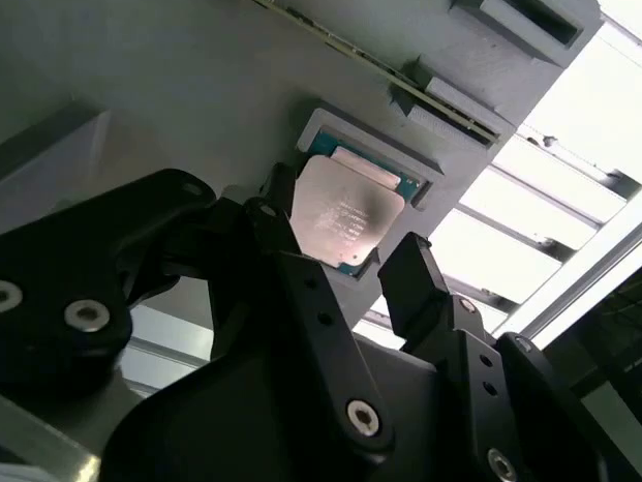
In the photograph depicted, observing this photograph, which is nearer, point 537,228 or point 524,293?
point 537,228

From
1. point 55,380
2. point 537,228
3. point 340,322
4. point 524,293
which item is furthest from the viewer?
point 524,293

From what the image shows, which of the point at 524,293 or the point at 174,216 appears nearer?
the point at 174,216

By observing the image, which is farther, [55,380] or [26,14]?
[26,14]

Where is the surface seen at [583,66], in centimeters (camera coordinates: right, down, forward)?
(10.0, -6.6, 15.4)

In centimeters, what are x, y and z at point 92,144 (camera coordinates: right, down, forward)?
(-8.9, -3.8, 15.8)

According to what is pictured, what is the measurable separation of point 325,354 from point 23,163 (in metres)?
0.105

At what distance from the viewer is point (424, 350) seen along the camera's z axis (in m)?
0.108

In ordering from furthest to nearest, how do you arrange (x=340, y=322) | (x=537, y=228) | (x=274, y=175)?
(x=537, y=228) > (x=274, y=175) > (x=340, y=322)

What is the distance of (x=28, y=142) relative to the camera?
0.123 meters

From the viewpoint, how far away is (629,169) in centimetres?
17.8

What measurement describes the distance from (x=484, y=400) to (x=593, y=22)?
11.5 centimetres

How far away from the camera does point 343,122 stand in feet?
0.482

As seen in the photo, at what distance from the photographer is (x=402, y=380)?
0.083m

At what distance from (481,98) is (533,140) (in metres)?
0.036

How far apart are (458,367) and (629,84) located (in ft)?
0.475

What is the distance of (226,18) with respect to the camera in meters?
0.138

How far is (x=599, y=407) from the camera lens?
1.518 m

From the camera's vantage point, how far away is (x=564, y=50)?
0.399 feet

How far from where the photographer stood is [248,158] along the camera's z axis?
16.6 cm

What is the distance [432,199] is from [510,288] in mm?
78

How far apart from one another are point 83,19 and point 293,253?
0.117 meters

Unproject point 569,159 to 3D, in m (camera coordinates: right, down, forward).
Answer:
(0.107, -0.035, 0.176)
